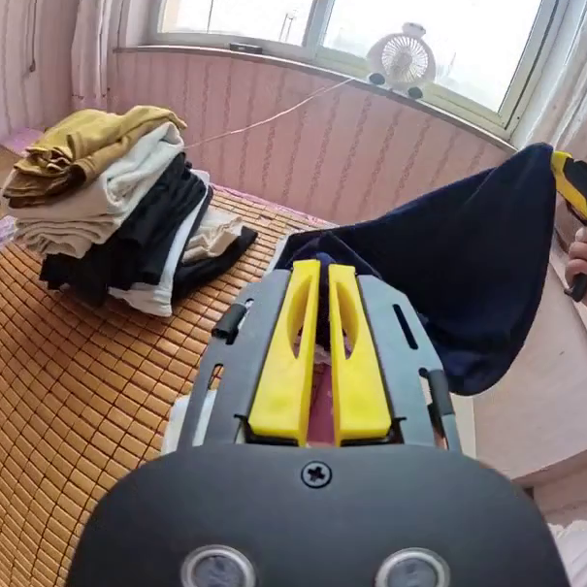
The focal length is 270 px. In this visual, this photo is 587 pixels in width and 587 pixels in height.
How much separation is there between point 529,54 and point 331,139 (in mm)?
1234

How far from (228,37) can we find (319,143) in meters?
0.855

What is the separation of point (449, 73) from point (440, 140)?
0.425 m

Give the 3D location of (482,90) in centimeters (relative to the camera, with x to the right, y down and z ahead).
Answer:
(99.1, -106.5, 95.4)

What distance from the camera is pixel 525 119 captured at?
90.5cm

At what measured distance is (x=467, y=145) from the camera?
1004 millimetres

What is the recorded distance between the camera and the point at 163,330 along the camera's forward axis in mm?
547

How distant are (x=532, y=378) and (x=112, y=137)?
155.2 centimetres

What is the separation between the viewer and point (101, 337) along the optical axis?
503 mm

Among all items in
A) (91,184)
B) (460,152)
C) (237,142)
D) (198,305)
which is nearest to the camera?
(91,184)

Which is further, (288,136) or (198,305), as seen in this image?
(288,136)

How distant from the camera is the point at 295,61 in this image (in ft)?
3.574

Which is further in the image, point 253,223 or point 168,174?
point 253,223

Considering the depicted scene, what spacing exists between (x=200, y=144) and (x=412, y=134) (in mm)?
1177

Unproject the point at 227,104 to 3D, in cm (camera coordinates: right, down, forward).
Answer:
(-37.9, -97.8, 120.4)

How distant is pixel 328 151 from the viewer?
1255 millimetres

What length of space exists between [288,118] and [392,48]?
61.5 cm

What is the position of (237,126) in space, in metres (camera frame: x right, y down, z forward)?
(-0.326, -0.879, 1.280)

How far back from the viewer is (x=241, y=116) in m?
1.238

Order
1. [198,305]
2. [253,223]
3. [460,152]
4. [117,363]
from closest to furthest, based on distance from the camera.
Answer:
1. [117,363]
2. [198,305]
3. [253,223]
4. [460,152]

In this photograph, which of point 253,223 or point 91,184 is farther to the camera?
point 253,223

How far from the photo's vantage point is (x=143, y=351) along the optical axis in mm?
509

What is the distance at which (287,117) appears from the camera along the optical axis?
3.891 ft
